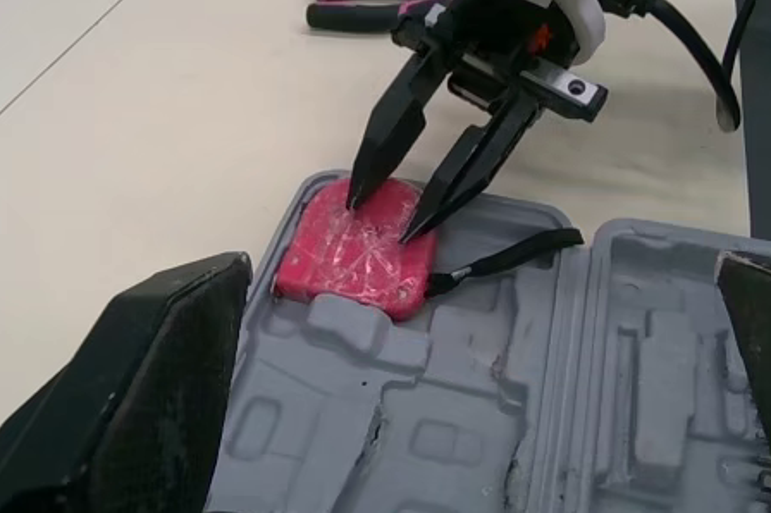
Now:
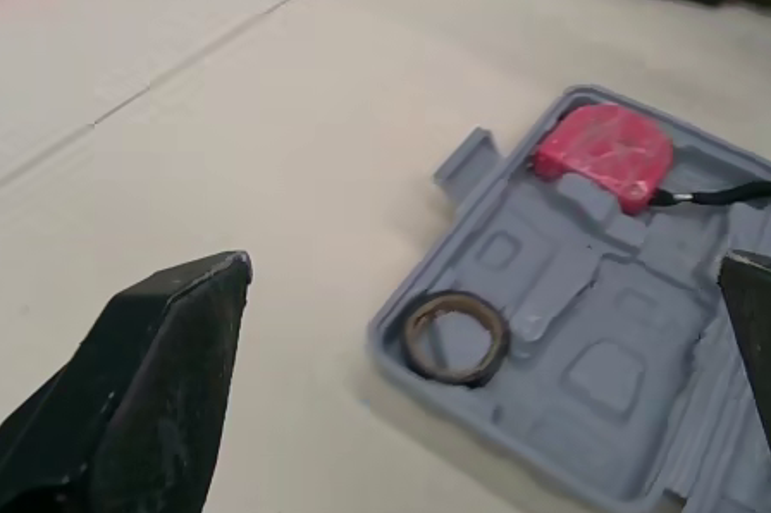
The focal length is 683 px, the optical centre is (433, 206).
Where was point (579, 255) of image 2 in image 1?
[353, 400]
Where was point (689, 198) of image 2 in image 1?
[469, 272]
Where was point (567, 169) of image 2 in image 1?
[317, 292]
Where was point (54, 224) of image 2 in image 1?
out of view
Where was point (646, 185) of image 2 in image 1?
[414, 280]
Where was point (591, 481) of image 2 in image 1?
out of view
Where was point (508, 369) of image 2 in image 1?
out of view
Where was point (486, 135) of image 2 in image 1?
hidden
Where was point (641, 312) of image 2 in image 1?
[442, 449]
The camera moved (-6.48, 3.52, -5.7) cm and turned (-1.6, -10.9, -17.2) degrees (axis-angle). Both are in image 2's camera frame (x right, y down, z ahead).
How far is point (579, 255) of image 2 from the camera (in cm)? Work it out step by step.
In image 1: (353, 400)
Lens distortion: small
Corrected for the turn = (353, 400) rotated by (1.6, 10.9, 17.2) degrees = (432, 365)
Disparity in x = 432 - 579 = -147 px
Pixels from centre = 432 - 433 = -1 px
Depth = (focal length × move right - pixels from centre × move ahead) / disparity = (683 × (-6.48) - (-1) × (-5.7)) / (-147) = (-4425.84 - 5.7) / (-147) = -4431.54 / (-147) = 30.1 cm
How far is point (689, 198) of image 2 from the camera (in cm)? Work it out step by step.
In image 1: (469, 272)
Lens distortion: small
Corrected for the turn = (469, 272) rotated by (1.6, 10.9, 17.2) degrees = (581, 282)
Disparity in x = 581 - 689 = -108 px
Pixels from centre = 581 - 433 = 148 px
Depth = (focal length × move right - pixels from centre × move ahead) / disparity = (683 × (-6.48) - 148 × (-5.7)) / (-108) = (-4425.84 - (-843.6)) / (-108) = -3582.24 / (-108) = 33.2 cm
